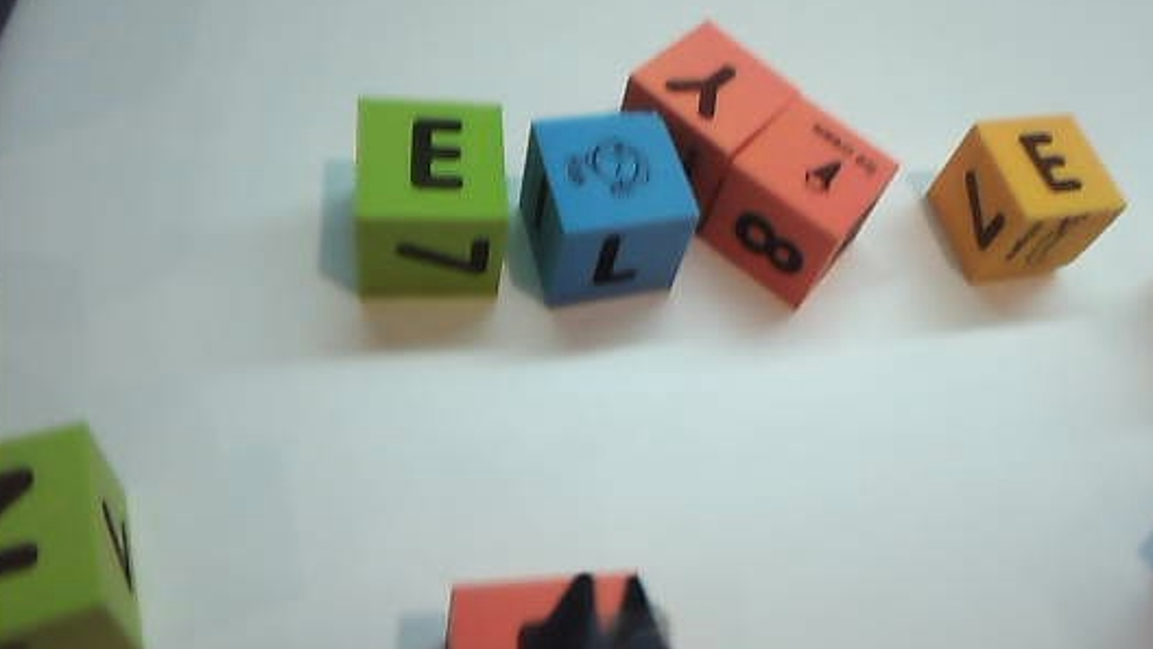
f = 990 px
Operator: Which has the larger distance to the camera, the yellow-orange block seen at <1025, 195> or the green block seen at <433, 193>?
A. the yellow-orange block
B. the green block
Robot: A
